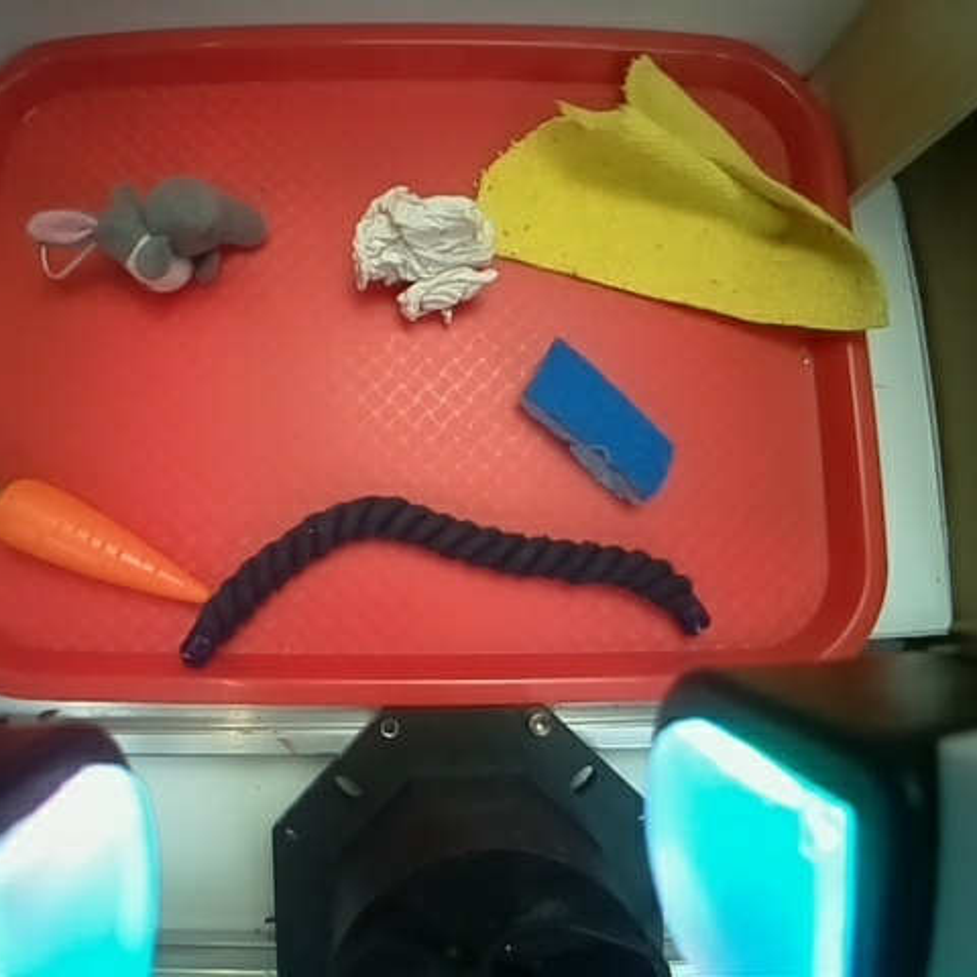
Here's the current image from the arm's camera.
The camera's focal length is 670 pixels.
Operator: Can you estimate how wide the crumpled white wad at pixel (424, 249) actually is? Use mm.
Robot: 54 mm, roughly.
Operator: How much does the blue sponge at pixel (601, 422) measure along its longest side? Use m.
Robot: It's 0.071 m long.
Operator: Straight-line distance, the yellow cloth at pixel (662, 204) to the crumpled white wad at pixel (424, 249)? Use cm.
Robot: I'd say 11.0 cm.
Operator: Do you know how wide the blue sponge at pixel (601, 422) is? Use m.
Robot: My estimate is 0.032 m.
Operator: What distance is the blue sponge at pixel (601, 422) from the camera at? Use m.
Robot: Roughly 0.268 m from the viewpoint.
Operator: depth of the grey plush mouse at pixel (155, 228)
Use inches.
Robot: That's 10.0 in.
